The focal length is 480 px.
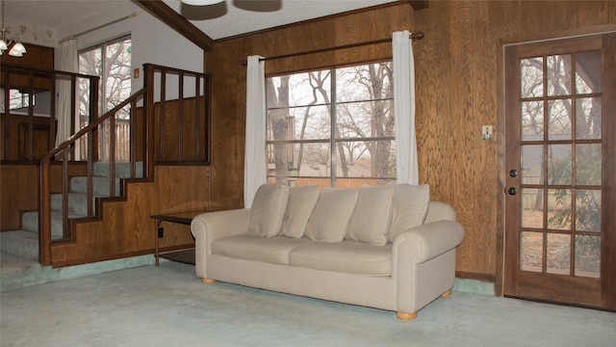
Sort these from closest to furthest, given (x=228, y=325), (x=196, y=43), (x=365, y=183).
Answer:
1. (x=228, y=325)
2. (x=365, y=183)
3. (x=196, y=43)

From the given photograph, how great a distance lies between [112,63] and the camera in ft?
23.8

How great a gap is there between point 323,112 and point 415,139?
1208 mm

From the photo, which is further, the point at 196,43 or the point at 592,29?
the point at 196,43

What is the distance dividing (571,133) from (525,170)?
0.42 metres

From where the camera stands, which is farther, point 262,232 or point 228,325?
point 262,232

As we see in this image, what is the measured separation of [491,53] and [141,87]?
4723 mm

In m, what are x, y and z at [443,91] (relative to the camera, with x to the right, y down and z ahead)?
(1.16, -0.70, 4.08)

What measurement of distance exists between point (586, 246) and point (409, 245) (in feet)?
4.70

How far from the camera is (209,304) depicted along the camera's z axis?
3574 millimetres

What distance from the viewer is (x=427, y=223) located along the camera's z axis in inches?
148

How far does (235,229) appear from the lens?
4.35m

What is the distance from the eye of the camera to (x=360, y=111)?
4859 millimetres

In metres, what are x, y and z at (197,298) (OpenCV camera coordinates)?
(-0.86, 0.98, 3.74)

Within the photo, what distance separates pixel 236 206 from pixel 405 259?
287cm

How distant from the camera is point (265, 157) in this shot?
17.2 feet

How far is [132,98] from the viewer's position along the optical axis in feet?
16.3

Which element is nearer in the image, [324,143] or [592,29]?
[592,29]

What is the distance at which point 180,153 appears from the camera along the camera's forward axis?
18.2 feet

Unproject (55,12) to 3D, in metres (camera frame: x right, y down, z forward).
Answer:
(-3.78, -2.41, 7.15)

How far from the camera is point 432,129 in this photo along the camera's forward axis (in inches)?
163

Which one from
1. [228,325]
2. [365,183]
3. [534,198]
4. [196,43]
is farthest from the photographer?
[196,43]

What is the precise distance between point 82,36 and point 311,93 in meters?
4.62
